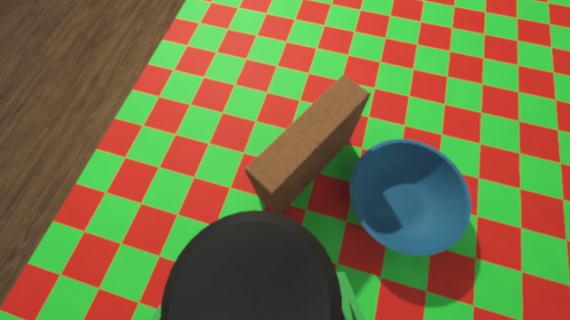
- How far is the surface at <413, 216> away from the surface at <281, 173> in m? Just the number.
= 0.122
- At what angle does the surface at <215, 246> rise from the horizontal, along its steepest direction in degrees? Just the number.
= 0
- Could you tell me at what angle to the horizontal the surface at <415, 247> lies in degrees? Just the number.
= 64
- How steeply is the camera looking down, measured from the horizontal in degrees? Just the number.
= 69
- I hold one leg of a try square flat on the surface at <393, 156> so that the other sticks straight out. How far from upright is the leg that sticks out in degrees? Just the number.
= 56
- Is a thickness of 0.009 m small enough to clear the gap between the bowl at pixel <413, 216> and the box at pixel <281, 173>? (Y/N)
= Y
